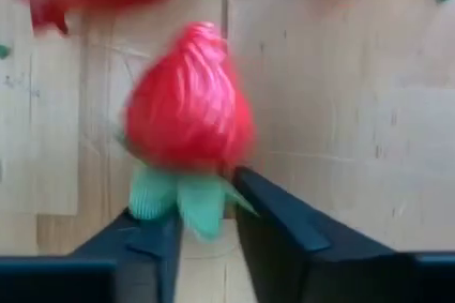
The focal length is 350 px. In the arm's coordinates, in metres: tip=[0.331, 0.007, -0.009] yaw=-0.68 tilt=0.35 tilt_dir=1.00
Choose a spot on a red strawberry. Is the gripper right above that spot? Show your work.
Red strawberry: pixel (190, 130)
Going straight down, the gripper lands at: (215, 186)
Error right in the image: about -0.007 m
Error up in the image: about 0.017 m
Image right, in the arm's axes = (cos(yaw), sin(yaw)) = (cos(-0.68), sin(-0.68)) = (0.778, -0.629)
Image up, in the arm's axes = (-sin(yaw), cos(yaw)) = (0.629, 0.778)
Move = error right * image right + error up * image up = -0.007 * (0.778, -0.629) + 0.017 * (0.629, 0.778) = (0.005, 0.018) m
Goal = tip + move = (0.331, 0.007) + (0.005, 0.018) = (0.336, 0.025) m
Distance to move = sqrt(0.005^2 + 0.018^2) = 0.019 m
Lined up (within 0.02 m)? 0.019 < 0.02, so yes
